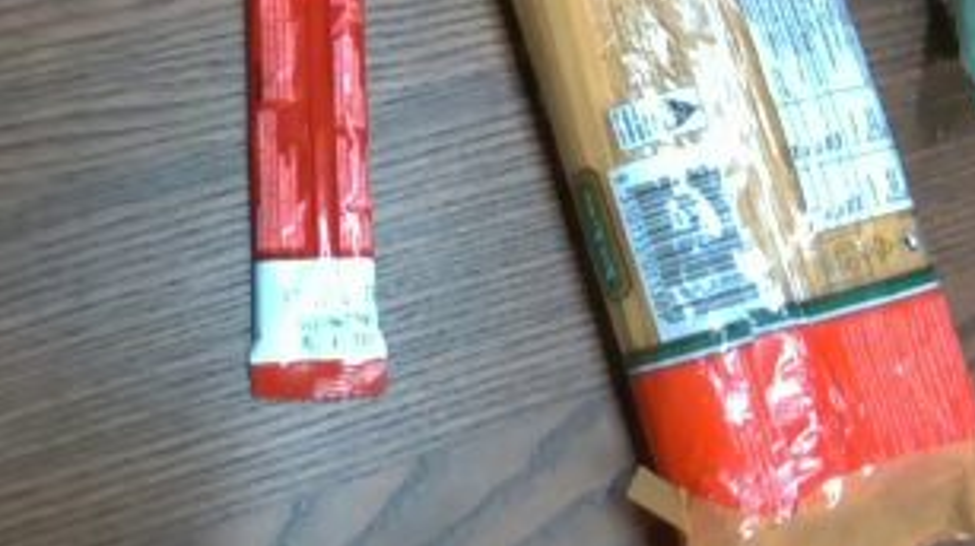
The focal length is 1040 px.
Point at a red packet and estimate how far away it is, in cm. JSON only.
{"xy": [322, 350], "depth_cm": 25.0}
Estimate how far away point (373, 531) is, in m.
0.254
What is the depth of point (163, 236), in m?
0.254
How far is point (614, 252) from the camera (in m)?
0.254
